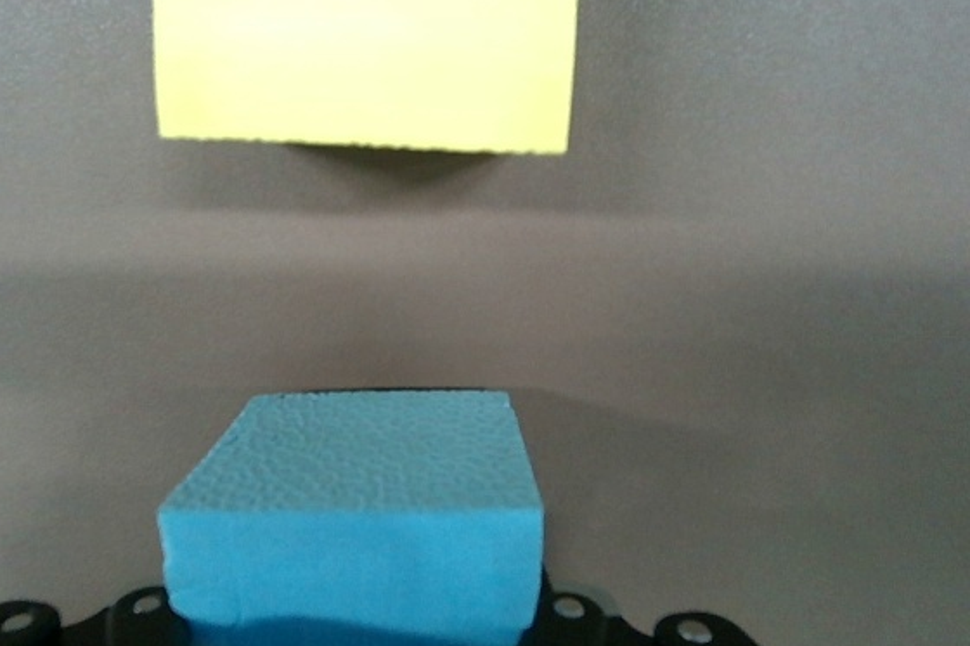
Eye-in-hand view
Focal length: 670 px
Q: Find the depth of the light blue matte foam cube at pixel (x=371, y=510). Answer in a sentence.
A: The distance from the camera to the light blue matte foam cube at pixel (x=371, y=510) is 4.2 in.
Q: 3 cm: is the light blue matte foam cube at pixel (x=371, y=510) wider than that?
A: yes
